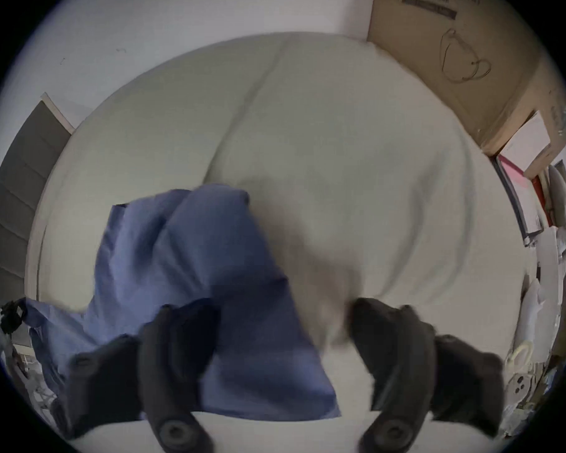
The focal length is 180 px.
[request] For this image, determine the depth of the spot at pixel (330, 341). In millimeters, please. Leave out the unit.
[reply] 87
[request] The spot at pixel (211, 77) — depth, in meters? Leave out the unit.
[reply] 0.203
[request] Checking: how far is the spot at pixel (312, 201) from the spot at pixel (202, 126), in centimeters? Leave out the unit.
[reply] 14.0
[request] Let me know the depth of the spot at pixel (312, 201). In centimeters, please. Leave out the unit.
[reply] 11.7
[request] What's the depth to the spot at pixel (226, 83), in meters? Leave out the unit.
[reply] 0.186
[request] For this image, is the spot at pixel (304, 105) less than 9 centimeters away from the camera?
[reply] no
